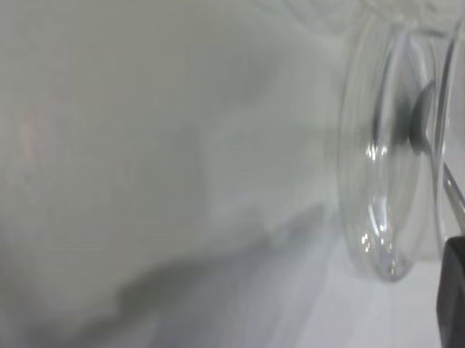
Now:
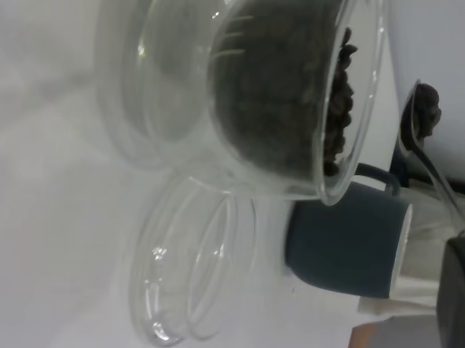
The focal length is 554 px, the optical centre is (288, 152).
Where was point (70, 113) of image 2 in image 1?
out of view
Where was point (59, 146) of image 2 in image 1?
[155, 29]
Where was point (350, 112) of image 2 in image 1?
out of view
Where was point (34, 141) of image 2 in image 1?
[101, 28]
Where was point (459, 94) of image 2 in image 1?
out of view
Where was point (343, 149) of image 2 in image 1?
out of view
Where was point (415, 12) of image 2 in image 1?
out of view
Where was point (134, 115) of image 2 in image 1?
out of view
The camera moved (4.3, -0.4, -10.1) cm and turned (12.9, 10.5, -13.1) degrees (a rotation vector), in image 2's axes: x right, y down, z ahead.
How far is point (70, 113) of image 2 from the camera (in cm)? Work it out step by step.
Same point in image 1: out of view, so can't triangulate
Estimated depth ≈ 18.7 cm
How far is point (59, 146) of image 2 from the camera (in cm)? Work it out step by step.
Same point in image 1: (155, 29)
Lens distortion: small
Corrected for the turn = (155, 29) rotated by (-12.9, -10.5, 13.1) degrees = (67, 112)
Shift in y = 112 - 146 = -34 px
Pixels from centre = 112 - 152 = -40 px
Depth = (focal length * move down - pixels from centre * move ahead) / shift = (554 * (-0.4) - (-40) * (-10.1)) / (-34) = (-221.6 - 404) / (-34) = -625.6 / (-34) = 18.4 cm
